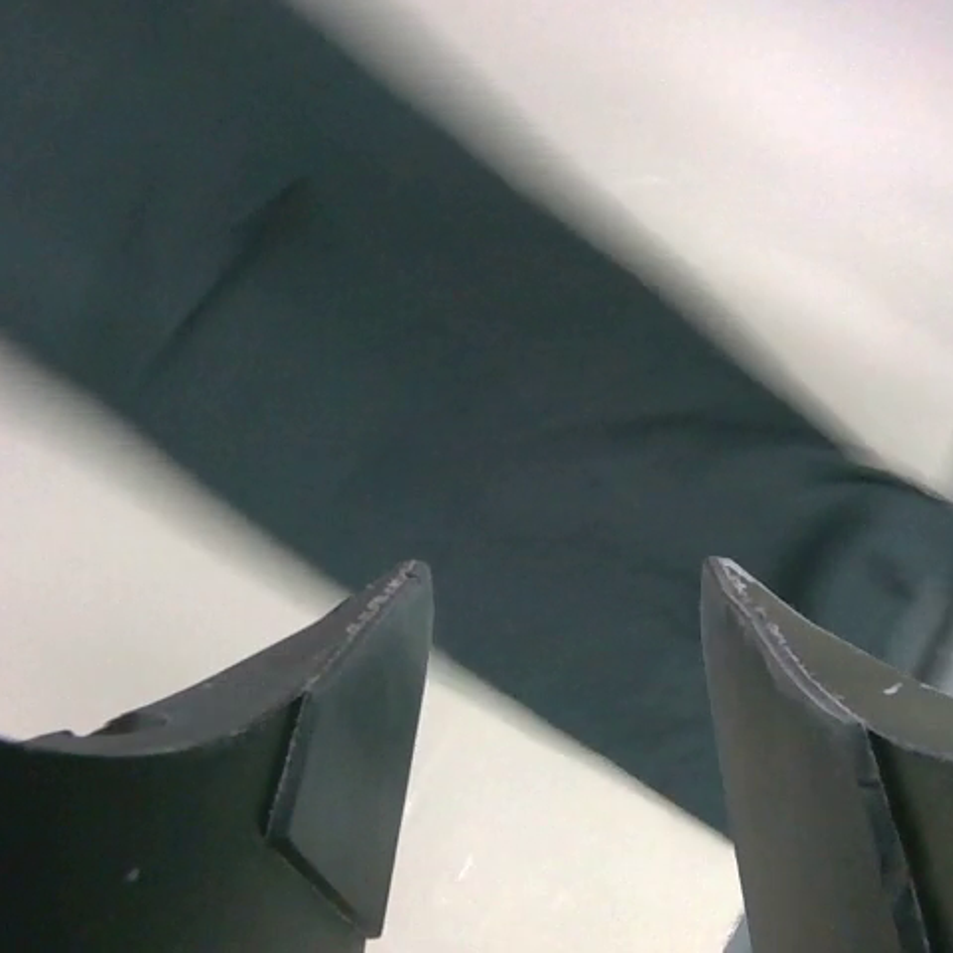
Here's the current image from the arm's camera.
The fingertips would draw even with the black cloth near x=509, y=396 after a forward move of 21 cm.
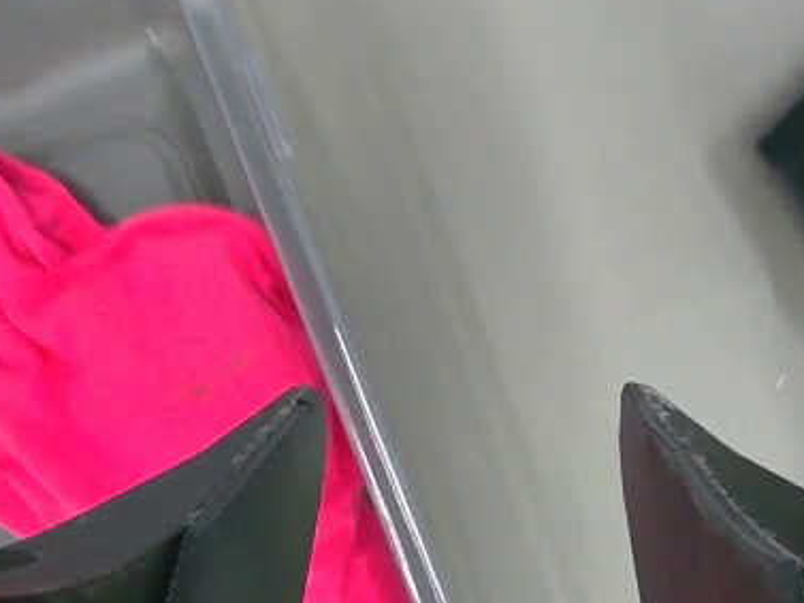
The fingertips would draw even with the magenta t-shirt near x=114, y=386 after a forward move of 9 cm.
